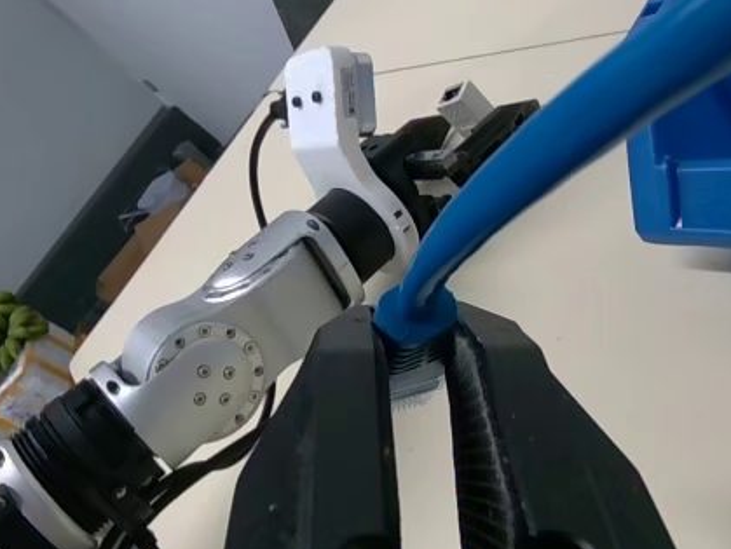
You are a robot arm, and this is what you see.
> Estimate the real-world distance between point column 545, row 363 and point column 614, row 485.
~0.017 metres.
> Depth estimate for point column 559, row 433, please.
~0.069 metres.
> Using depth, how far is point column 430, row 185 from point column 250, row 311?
~0.110 metres.
